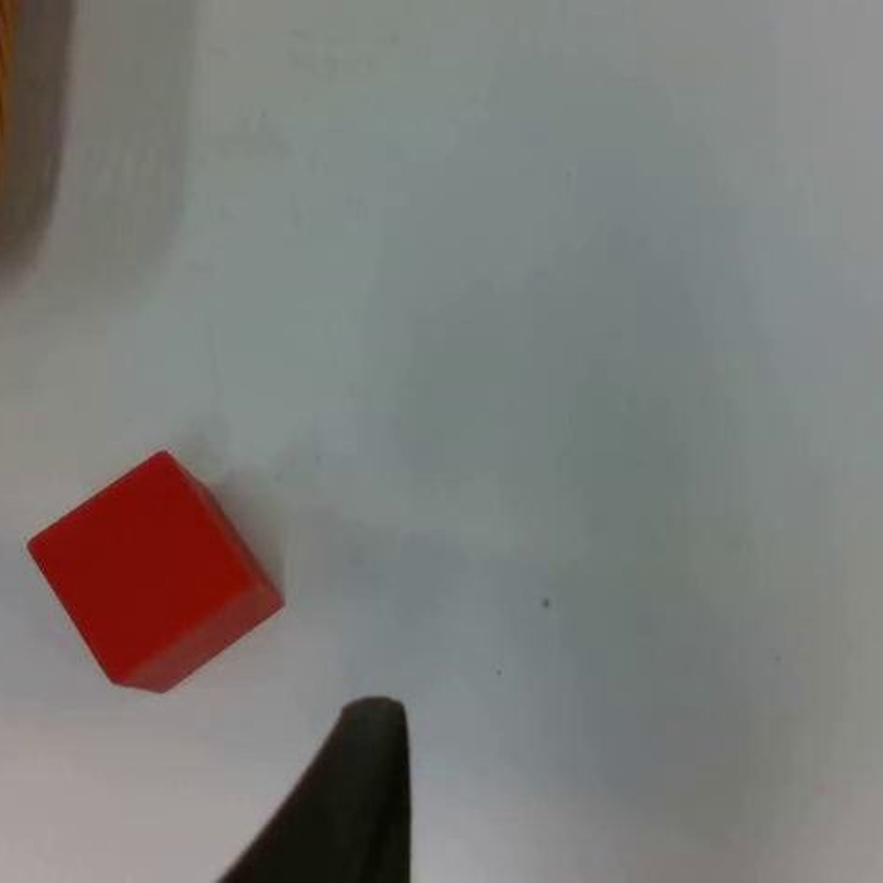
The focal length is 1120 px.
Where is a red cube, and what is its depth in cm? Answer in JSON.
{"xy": [153, 571], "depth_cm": 32.0}
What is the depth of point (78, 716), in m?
0.360
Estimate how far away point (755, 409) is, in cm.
38.0
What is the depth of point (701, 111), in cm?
41.0
